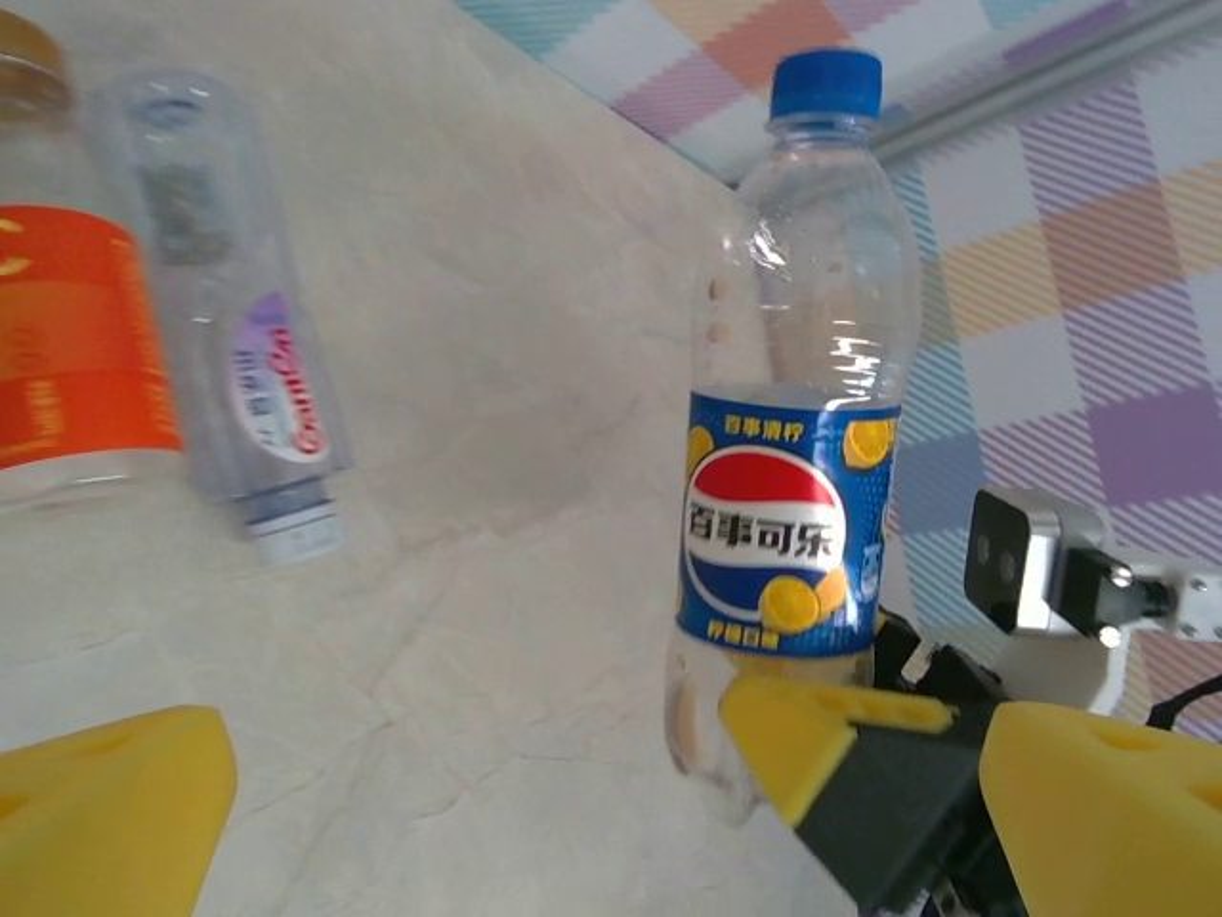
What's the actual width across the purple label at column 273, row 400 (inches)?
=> 1.0 in
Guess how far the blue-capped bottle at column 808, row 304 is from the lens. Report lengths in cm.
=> 20.8 cm
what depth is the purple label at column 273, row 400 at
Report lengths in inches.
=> 10.4 in
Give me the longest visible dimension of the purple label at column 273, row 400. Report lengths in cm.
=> 5.5 cm
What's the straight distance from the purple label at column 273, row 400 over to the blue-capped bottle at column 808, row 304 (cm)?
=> 18.4 cm
